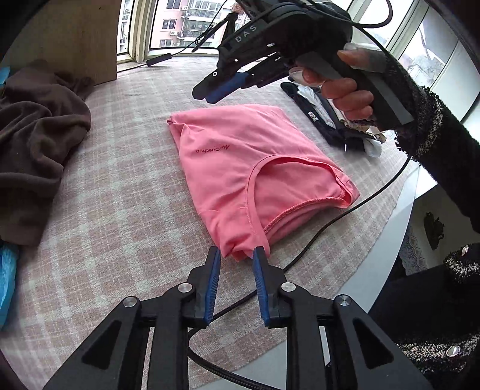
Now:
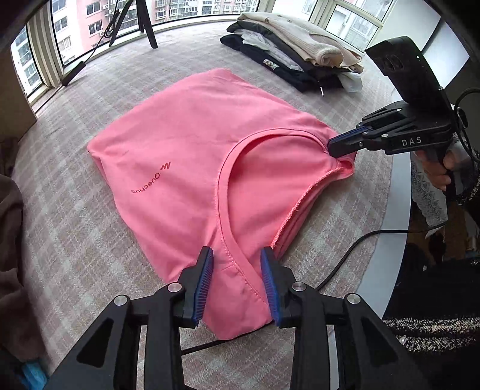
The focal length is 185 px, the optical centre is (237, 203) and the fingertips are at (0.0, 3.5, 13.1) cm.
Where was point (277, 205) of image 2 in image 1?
[286, 199]
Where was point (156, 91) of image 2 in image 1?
[226, 104]
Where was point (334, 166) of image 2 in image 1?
[336, 195]
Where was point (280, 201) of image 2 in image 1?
[289, 198]
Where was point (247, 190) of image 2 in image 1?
[270, 182]
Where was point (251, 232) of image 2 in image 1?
[266, 204]
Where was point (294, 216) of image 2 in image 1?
[296, 211]
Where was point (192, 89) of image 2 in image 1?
[253, 112]
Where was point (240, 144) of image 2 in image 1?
[274, 156]
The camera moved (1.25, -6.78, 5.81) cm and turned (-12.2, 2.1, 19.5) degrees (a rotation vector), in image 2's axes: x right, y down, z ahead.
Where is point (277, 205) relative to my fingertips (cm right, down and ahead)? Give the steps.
In image 1: (286, 199)
Lens distortion: small
Corrected for the turn = (286, 199) rotated by (12.2, -2.1, -19.5) degrees = (270, 144)
Disparity in y = 144 - 205 = -61 px
Pixels from centre = 144 - 203 = -59 px
Depth = (focal length * move down - pixels from centre * move ahead) / disparity = (185 * (-6.78) - (-59) * 5.81) / (-61) = (-1254.3 - (-342.79)) / (-61) = -911.51 / (-61) = 14.9 cm
Right of the camera = (x - centre x) * depth / focal length = (277 - 237) * 14.9 / 185 = 3.2 cm
Down from the camera = (y - centre y) * depth / focal length = (205 - 203) * 14.9 / 185 = 0.2 cm
Offset = (right, down, depth) - fingertips = (3.2, 0.2, 14.9) - (0.0, 3.5, 13.1) = (3.2, -3.3, 1.8) cm
Between the fingers? no
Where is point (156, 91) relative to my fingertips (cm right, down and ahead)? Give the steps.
In image 1: (226, 104)
Lens distortion: too large to triangulate
Estimated depth: about 21.3 cm
Right of the camera: about -11.7 cm
Down from the camera: about -16.1 cm
Offset = (right, down, depth) - fingertips = (-11.7, -16.1, 21.3) - (0.0, 3.5, 13.1) = (-11.7, -19.6, 8.2) cm
Between the fingers? no
